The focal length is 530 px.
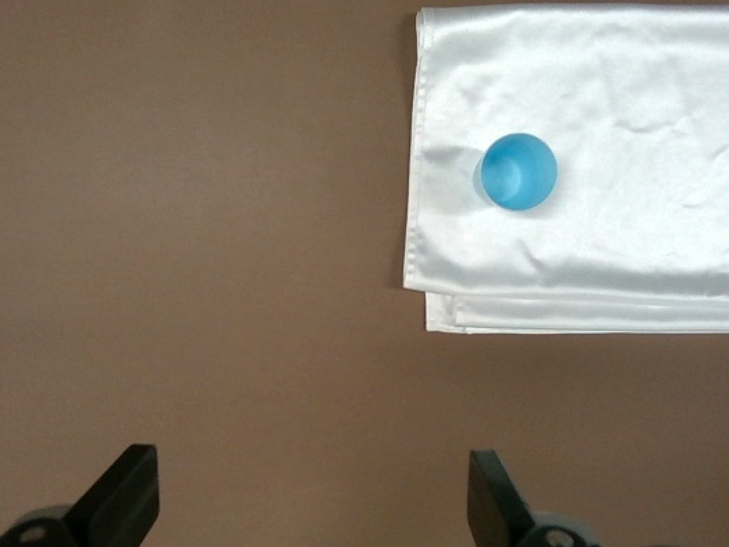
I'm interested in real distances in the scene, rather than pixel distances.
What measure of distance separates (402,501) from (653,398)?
1.046ft

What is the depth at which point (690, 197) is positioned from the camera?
60.2 centimetres

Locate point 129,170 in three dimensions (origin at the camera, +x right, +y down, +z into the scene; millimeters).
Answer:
(-271, -119, 599)

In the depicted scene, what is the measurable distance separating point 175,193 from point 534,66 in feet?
1.40

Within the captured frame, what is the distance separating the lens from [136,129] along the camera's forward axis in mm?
594

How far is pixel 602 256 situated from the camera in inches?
23.81

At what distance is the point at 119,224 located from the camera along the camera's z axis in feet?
1.98

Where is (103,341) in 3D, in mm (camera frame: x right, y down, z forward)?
(-310, 80, 616)

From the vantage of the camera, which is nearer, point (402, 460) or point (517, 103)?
point (517, 103)

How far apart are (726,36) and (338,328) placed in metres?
0.53

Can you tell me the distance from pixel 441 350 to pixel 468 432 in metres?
0.10

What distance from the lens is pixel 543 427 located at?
63.0 centimetres

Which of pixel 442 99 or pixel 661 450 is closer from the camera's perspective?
pixel 442 99

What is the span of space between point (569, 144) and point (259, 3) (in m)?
0.38

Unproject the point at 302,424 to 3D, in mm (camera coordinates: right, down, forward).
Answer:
(-73, 180, 628)

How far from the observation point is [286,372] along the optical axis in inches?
24.48

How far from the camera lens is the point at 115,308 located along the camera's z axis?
61.3 centimetres

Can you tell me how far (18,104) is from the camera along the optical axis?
590 millimetres

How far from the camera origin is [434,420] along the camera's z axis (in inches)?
24.74

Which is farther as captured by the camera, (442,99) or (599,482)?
(599,482)

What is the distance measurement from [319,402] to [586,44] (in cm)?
50.1
